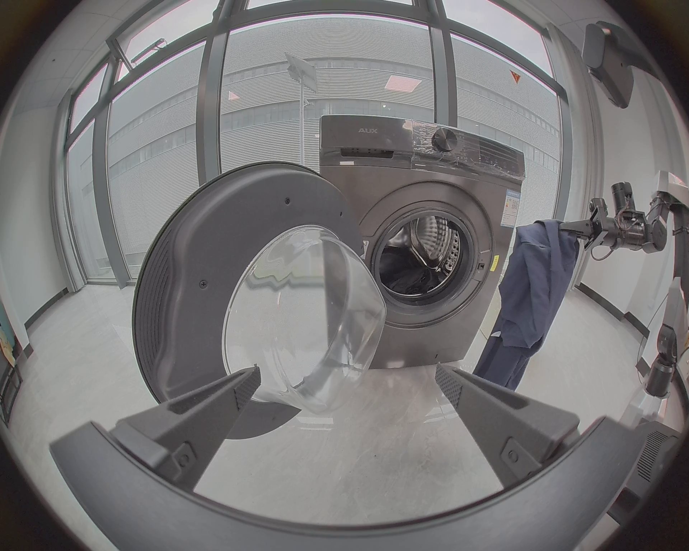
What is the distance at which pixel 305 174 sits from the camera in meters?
0.216

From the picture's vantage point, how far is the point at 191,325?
0.432 feet

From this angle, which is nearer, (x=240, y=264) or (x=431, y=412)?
(x=240, y=264)

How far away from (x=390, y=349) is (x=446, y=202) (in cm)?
51.5

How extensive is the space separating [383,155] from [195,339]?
0.467 m

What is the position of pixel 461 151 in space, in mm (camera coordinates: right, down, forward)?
(285, -301, 356)

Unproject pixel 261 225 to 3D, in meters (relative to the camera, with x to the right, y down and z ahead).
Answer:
(-0.087, -0.052, 0.182)

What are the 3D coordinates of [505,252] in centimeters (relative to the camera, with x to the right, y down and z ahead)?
(51.1, -7.3, 47.5)

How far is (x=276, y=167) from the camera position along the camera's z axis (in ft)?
0.622

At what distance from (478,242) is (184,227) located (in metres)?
0.637

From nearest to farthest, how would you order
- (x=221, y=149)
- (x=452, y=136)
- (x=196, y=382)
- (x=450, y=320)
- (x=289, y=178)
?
(x=196, y=382) < (x=289, y=178) < (x=452, y=136) < (x=450, y=320) < (x=221, y=149)

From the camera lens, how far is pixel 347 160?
38.3 centimetres

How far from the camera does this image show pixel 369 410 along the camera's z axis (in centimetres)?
54.6

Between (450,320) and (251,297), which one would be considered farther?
(450,320)

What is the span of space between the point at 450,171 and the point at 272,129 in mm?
1100

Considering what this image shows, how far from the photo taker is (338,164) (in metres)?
0.388

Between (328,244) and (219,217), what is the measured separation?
15.2cm

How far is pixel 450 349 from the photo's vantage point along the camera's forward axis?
657mm

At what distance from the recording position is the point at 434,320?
59.1cm

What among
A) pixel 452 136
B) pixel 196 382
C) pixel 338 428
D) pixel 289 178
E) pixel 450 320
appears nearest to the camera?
pixel 196 382

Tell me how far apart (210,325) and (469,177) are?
1.923 feet

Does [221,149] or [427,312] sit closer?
[427,312]

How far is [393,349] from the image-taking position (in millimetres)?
642
